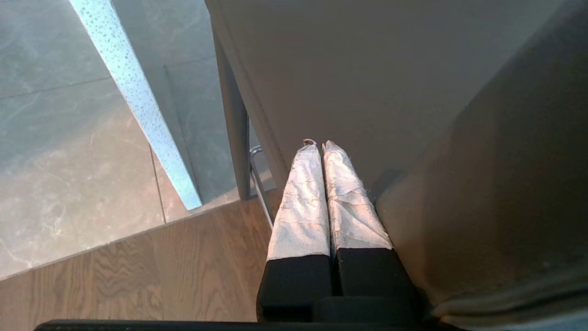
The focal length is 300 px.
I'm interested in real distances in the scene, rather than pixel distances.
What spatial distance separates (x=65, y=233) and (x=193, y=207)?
30.3 centimetres

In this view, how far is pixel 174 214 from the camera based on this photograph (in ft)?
2.500

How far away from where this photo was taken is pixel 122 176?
80.5 centimetres

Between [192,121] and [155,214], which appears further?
[192,121]

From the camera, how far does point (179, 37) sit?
114.9 cm

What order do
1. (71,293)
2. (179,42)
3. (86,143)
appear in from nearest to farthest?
1. (71,293)
2. (86,143)
3. (179,42)

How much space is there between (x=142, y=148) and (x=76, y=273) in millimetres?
359

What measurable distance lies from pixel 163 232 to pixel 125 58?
1.547ft

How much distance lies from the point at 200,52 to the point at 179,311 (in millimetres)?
888

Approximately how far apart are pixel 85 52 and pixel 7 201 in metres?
0.595

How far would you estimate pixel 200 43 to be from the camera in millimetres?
1137

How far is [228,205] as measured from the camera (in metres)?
0.789

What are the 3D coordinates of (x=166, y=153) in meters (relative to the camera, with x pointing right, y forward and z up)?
(-0.255, 0.578, 0.030)

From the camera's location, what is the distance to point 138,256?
69.9 cm

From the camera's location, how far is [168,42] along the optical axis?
1123mm

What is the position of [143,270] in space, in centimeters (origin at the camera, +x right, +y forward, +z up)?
(-35.7, 68.3, -23.8)

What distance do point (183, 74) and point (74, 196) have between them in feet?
1.719

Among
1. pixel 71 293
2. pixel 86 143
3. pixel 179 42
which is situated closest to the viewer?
pixel 71 293

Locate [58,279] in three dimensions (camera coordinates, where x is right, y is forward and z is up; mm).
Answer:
(-537, 656, -250)

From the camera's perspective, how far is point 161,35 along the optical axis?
1.145m

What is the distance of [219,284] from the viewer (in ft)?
2.245

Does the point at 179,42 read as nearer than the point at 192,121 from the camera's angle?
No

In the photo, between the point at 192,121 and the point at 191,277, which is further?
the point at 192,121
